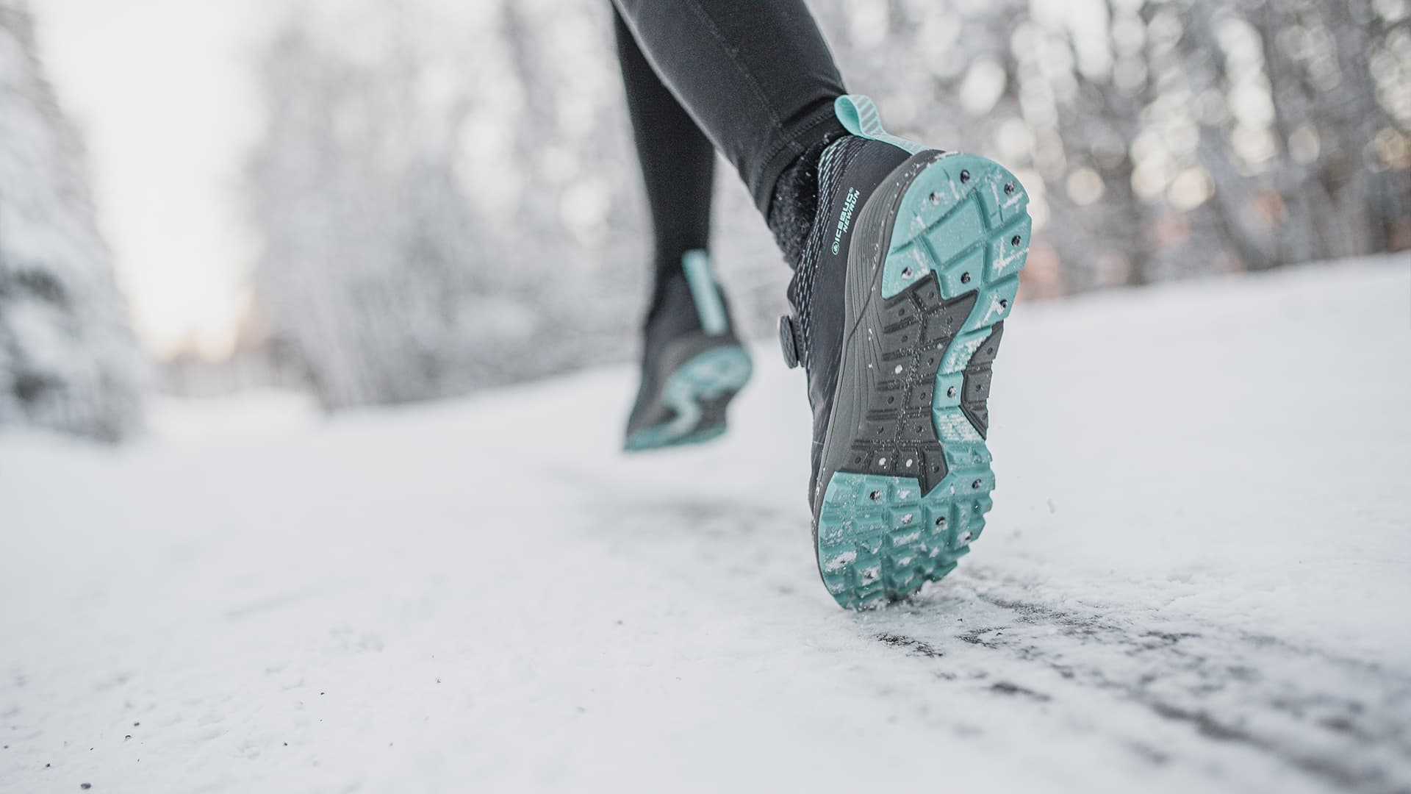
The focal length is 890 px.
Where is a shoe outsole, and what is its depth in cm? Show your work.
Location: (921, 380)
Endpoints: (880, 601), (968, 156)
Span in the image = sqrt((968 - 880)^2 + (601 - 156)^2) = 454 px
Real span: about 25.1 cm
Distance from the camera = focal length * real span / span in the image = 890 * 25.1 / 454 = 49.2 cm
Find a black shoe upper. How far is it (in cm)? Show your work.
Location: (829, 271)
Endpoints: (809, 495), (854, 136)
Span in the image = sqrt((854 - 809)^2 + (495 - 136)^2) = 362 px
Real span: about 21.5 cm
Distance from the camera = focal length * real span / span in the image = 890 * 21.5 / 362 = 52.9 cm
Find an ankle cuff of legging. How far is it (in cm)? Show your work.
Location: (794, 148)
Endpoints: (754, 197), (831, 99)
Span in the image = sqrt((831 - 754)^2 + (197 - 99)^2) = 125 px
Real span: about 7.5 cm
Distance from the camera = focal length * real span / span in the image = 890 * 7.5 / 125 = 53.4 cm
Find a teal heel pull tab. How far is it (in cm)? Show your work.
Location: (868, 122)
Endpoints: (835, 101), (915, 153)
Span in the image = sqrt((915 - 835)^2 + (153 - 101)^2) = 95 px
Real span: about 5.6 cm
Distance from the camera = focal length * real span / span in the image = 890 * 5.6 / 95 = 52.5 cm
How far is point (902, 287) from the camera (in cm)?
47.9
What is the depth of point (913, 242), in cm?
47.5
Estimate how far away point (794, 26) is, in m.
0.538
